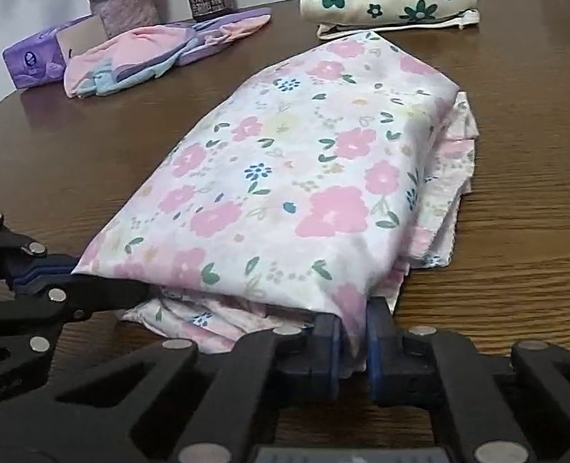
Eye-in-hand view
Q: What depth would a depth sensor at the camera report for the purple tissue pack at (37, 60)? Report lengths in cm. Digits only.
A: 63.7
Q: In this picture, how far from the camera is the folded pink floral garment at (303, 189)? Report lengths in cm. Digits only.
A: 16.4
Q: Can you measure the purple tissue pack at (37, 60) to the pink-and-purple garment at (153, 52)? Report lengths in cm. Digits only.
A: 23.5
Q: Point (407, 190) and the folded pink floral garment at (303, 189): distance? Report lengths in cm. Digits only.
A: 3.5
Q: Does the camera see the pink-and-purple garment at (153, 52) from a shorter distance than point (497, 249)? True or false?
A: false
